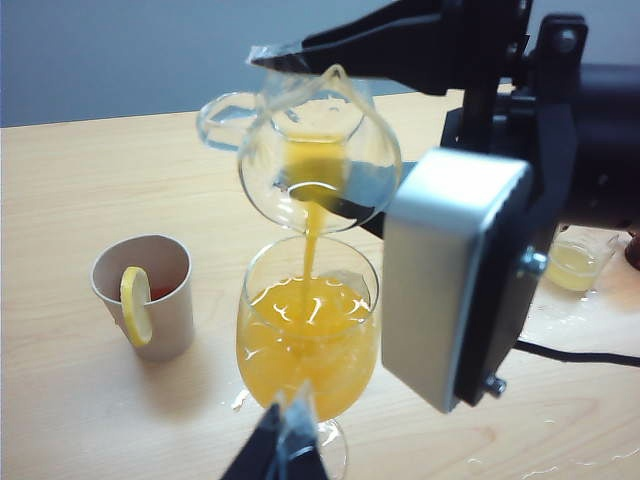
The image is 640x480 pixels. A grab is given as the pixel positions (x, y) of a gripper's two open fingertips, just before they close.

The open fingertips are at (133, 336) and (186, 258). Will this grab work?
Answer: No

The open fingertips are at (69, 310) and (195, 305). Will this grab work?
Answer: Yes

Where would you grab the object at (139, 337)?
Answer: [[82, 292], [194, 246]]

